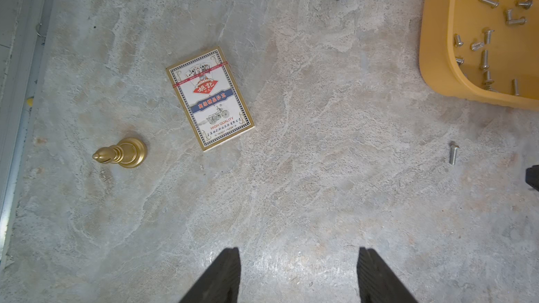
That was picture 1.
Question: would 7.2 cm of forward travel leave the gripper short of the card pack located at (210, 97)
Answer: yes

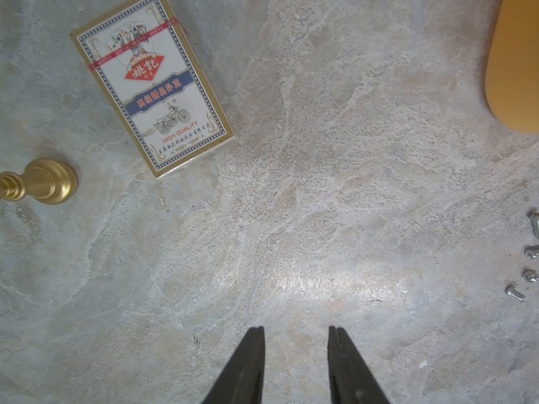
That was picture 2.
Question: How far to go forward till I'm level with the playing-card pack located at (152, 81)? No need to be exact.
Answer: around 9 cm

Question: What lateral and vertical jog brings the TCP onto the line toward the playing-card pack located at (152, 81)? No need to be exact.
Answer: 9 cm to the left, then 8 cm up

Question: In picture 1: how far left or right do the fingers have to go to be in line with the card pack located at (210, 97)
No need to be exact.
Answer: 9 cm to the left

